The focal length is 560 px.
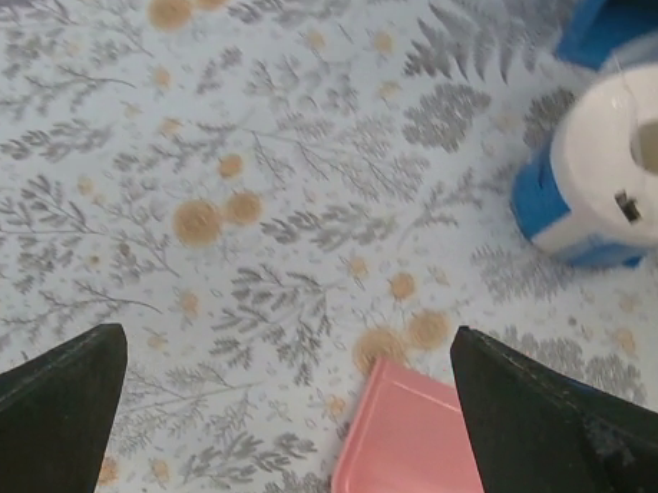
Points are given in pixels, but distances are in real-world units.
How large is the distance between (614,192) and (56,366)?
0.324 m

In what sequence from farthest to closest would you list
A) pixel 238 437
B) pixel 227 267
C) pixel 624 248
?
pixel 227 267
pixel 238 437
pixel 624 248

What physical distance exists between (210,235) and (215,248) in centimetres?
1.2

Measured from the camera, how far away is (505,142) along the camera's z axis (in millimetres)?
462

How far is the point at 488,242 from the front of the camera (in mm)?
444

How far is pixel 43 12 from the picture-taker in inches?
20.47

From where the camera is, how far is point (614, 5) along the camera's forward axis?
468 millimetres

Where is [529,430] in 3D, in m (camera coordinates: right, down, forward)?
(0.037, 0.034, 0.104)

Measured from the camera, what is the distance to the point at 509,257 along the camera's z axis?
0.441m

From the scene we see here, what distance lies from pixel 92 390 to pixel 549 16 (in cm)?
48.5

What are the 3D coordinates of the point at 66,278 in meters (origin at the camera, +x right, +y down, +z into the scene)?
(-0.221, 0.027, 0.460)

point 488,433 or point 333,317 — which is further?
point 333,317

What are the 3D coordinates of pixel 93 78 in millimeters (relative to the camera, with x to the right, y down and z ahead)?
(-212, -152, 500)

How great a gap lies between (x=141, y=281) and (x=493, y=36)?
35.7 cm

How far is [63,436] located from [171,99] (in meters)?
0.426

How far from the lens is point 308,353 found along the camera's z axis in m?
0.434

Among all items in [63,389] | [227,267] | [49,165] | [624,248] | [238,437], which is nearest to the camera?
[63,389]

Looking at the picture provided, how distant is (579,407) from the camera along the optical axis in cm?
9.3

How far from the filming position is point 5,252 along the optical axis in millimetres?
469

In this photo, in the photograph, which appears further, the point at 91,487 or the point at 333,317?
the point at 333,317

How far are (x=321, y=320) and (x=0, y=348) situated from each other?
10.69 inches

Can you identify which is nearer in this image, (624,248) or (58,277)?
(624,248)

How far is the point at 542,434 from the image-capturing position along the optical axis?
3.87 inches
